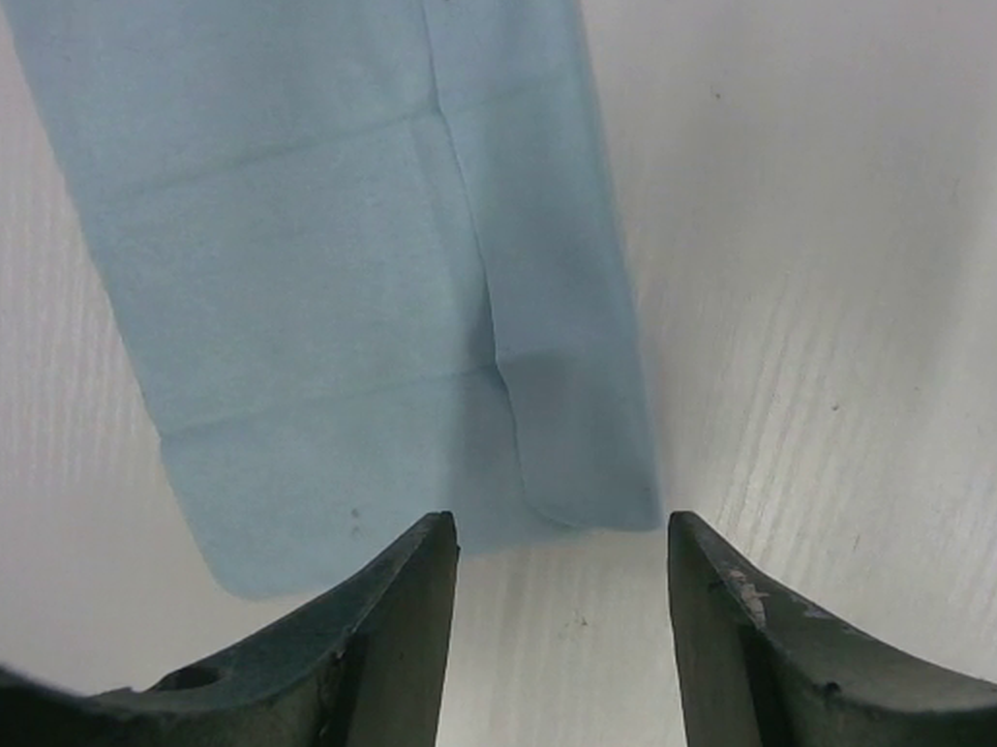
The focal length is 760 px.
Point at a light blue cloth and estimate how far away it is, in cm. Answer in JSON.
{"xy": [335, 171], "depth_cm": 14.6}
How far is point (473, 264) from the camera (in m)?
0.15
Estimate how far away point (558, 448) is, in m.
0.16
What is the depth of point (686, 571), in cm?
12.2
